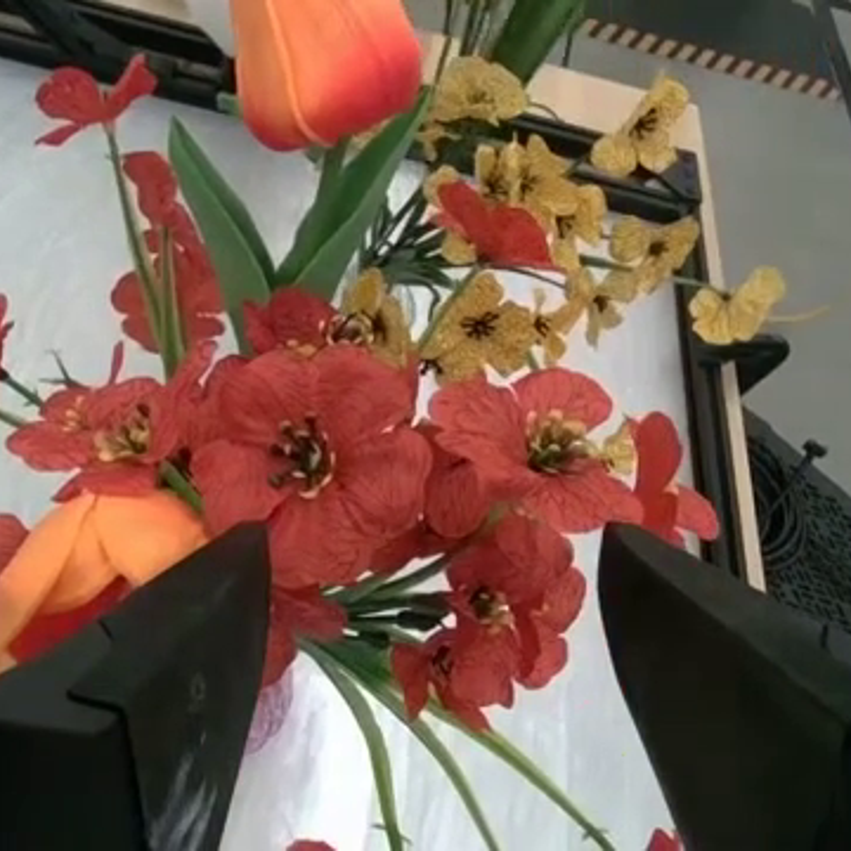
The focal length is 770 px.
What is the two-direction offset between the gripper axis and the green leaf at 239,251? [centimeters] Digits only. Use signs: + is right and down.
[-4.0, -3.3]
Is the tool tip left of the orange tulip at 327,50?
No.
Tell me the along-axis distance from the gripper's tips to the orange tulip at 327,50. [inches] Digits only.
2.2
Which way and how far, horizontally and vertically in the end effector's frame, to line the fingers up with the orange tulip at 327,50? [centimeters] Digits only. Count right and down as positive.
[-1.8, -7.1]
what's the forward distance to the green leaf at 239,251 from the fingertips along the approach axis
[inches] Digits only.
3.1
